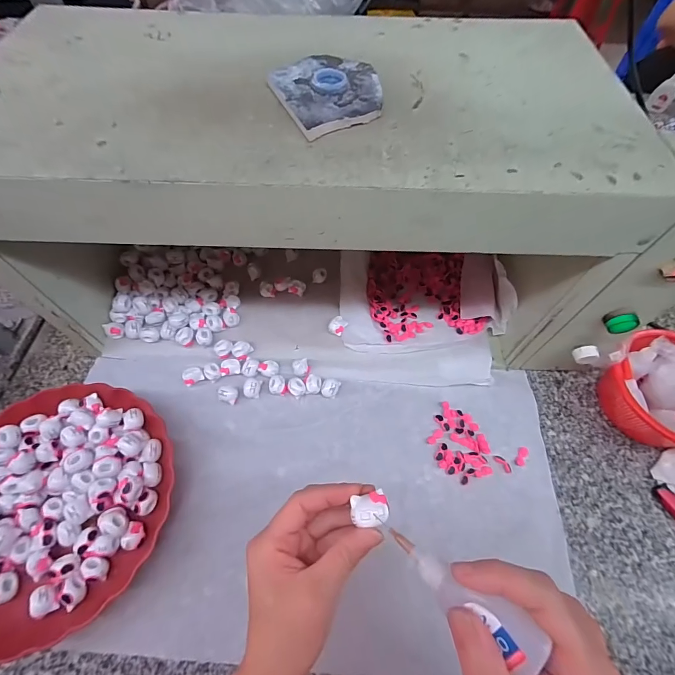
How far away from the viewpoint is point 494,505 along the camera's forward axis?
0.41m

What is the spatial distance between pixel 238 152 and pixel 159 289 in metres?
0.32

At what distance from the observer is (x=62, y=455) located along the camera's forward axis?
38.8 cm

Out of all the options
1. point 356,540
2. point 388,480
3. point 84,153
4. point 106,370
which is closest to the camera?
point 356,540

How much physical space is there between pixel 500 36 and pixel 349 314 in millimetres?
350

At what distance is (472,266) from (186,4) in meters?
0.70

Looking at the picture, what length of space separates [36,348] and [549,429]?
0.71 meters

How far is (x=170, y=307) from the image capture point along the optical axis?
1.622 ft

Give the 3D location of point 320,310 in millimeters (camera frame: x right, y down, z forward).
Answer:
(-25, -39, 511)

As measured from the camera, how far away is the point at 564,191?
0.25 metres

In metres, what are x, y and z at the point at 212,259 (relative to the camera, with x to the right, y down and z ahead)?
(-0.194, -0.120, 0.545)

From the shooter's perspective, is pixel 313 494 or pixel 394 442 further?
pixel 394 442

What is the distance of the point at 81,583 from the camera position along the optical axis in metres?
0.35

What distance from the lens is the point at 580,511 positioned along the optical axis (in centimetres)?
40.7

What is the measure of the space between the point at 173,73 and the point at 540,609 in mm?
463

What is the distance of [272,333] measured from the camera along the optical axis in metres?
0.49

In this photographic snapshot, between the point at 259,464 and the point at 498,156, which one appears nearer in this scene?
the point at 498,156

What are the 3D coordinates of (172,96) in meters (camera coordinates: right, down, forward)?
(-0.138, -0.200, 0.291)

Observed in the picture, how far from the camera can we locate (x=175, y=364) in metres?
0.47

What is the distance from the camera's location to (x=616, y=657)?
1.126ft

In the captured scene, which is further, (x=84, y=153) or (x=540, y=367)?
(x=540, y=367)

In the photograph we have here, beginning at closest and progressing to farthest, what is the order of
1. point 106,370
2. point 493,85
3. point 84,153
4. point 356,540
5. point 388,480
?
1. point 356,540
2. point 84,153
3. point 493,85
4. point 388,480
5. point 106,370

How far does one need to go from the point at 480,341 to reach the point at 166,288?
1.495 ft
